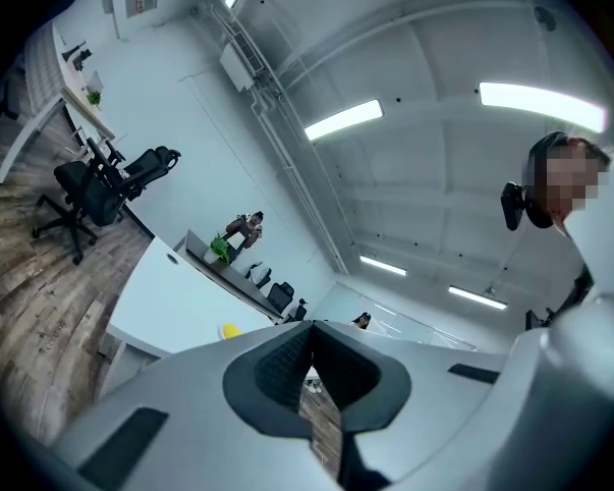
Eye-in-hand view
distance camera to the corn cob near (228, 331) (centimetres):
44.9
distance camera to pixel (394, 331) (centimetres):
332.6
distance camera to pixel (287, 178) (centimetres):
365.1
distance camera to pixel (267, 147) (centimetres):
313.6
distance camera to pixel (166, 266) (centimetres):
46.7
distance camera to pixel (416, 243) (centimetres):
348.9
